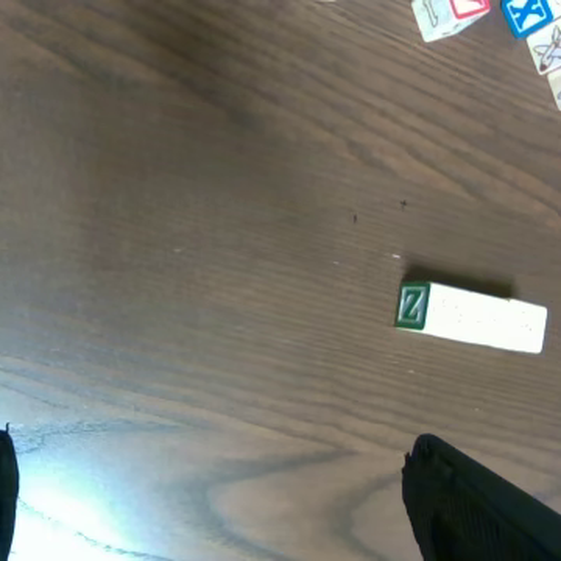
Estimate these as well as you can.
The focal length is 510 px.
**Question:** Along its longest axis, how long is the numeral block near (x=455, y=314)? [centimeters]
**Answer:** 9.5 centimeters.

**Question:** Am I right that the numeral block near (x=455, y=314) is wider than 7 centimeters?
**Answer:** No.

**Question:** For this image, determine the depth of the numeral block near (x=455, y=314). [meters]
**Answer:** 0.304 meters.

